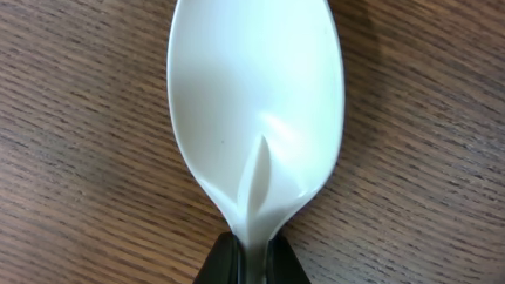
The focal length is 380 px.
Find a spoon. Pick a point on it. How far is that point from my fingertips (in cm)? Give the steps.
Where the fingertips would meet: pixel (251, 252), depth ≈ 9.5 cm
Spoon: pixel (253, 55), depth ≈ 8.0 cm
Forward = object depth − fingertip depth = 8.0 − 9.5 = -1.5 cm
Right of the fingertips ≈ 0.1 cm
Down from the fingertips ≈ -4.7 cm
Total distance = √(forward² + right² + down²) = √((-1.5)² + 0.1² + (-4.7)²) = 4.9 cm
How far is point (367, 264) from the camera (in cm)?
9.6
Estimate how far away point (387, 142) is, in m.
0.088
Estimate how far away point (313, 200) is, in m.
0.093
